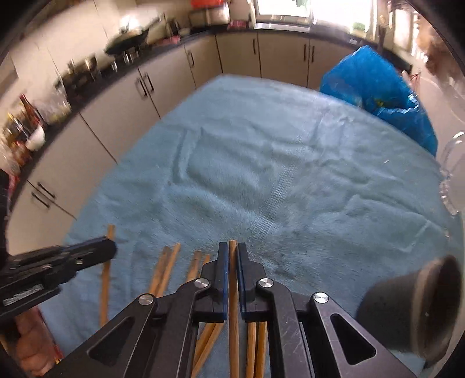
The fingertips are 47 mm off the table.
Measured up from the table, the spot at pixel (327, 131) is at 0 mm.
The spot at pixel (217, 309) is 100 mm above the table.
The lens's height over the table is 177 mm.
